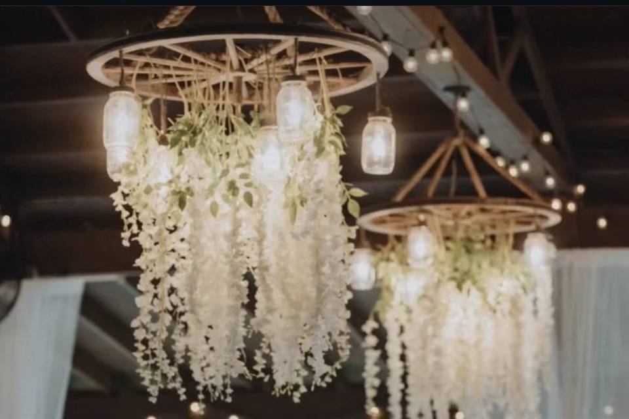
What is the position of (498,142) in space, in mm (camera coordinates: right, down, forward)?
(1027, -374, 9726)

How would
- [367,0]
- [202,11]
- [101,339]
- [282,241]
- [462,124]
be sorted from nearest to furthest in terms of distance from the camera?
[367,0]
[282,241]
[202,11]
[462,124]
[101,339]

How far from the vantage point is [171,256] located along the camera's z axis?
558 cm

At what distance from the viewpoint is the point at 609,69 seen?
10783 mm

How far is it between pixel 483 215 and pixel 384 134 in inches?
128

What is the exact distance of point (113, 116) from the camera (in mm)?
5249

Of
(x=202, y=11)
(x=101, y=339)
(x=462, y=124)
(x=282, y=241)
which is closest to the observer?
(x=282, y=241)

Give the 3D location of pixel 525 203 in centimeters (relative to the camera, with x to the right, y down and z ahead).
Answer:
(99, -3, 824)

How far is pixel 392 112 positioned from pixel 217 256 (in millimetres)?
5319

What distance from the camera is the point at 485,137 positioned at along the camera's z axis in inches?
372

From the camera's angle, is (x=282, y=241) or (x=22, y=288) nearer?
(x=282, y=241)

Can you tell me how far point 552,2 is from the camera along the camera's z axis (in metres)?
3.76

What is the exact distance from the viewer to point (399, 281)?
9.48 meters

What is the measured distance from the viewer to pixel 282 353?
546 cm

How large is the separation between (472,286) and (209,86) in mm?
4051

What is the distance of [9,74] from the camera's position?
10029 millimetres

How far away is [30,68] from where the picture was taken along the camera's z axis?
32.6ft

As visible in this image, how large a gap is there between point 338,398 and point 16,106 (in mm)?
4942

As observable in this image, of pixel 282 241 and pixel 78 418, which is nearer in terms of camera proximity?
pixel 282 241

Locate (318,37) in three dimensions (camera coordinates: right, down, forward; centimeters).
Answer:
(1, -48, 484)

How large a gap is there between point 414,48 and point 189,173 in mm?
2402

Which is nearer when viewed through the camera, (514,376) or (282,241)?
(282,241)

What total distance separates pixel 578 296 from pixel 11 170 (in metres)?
3.80
